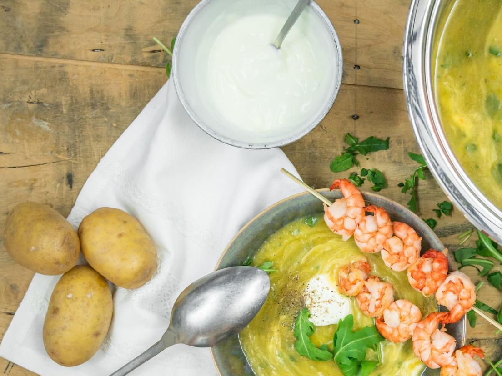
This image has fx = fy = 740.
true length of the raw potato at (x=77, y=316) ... 71 mm
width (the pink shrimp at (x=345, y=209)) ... 26 mm
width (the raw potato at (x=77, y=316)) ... 45 mm
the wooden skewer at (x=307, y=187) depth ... 506 mm
